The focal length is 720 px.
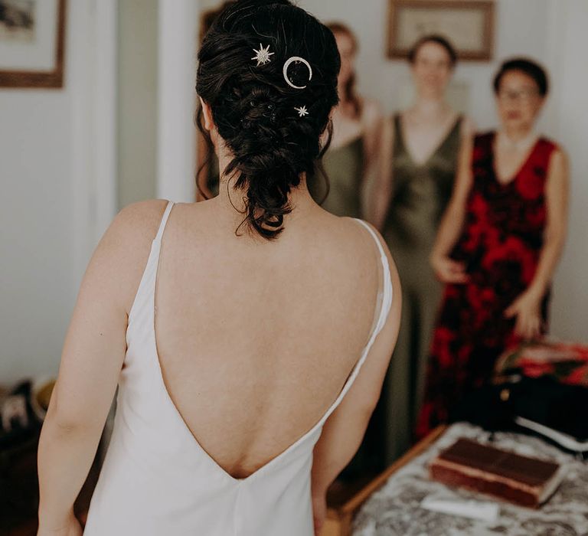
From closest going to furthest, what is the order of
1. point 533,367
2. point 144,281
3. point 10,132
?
point 144,281, point 533,367, point 10,132

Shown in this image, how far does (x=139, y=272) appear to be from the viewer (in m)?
0.91

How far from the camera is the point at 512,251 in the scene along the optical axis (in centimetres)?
293

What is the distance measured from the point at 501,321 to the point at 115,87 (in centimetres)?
197

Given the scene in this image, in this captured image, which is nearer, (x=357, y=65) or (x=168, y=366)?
(x=168, y=366)

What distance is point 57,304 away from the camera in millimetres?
3248

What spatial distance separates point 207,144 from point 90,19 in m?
2.51

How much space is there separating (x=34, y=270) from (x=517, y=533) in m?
2.31

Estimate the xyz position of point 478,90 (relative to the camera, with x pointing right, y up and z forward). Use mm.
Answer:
(857, 822, 3326)

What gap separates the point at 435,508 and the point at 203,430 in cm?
85

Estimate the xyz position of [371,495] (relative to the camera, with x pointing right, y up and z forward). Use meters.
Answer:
(0.19, -0.57, 1.80)

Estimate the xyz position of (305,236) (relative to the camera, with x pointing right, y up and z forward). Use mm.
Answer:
(16, 44, 987)

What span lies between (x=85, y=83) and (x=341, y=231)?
2527 mm

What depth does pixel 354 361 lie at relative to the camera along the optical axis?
110cm

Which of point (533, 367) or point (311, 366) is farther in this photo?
point (533, 367)

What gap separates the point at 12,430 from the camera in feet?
8.34

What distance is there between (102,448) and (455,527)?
6.25ft

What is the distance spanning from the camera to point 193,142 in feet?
7.82

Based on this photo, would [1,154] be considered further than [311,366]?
Yes

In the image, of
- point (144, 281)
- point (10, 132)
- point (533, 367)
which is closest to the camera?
point (144, 281)

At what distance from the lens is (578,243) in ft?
10.8

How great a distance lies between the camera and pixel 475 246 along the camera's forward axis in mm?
3016

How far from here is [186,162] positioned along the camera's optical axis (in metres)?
2.37
